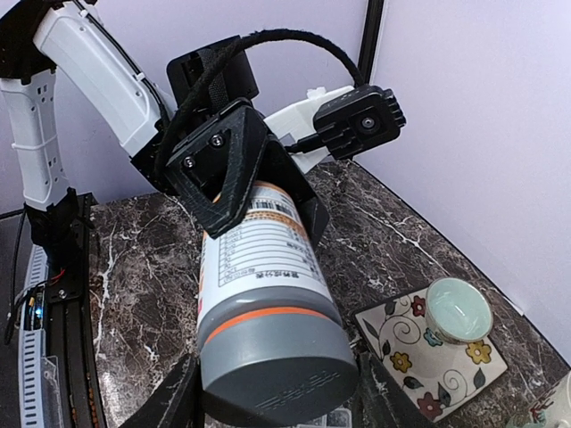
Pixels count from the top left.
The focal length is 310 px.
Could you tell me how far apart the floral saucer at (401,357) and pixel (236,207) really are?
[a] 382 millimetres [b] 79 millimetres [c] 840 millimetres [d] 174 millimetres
a
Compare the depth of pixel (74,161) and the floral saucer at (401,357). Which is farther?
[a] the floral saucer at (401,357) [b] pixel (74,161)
b
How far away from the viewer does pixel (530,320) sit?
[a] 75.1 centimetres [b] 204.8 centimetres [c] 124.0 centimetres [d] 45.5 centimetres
d
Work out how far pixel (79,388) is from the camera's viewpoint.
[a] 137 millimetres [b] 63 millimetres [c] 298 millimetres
c
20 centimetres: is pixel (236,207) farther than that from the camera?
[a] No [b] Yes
a
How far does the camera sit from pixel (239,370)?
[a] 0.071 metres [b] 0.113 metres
a
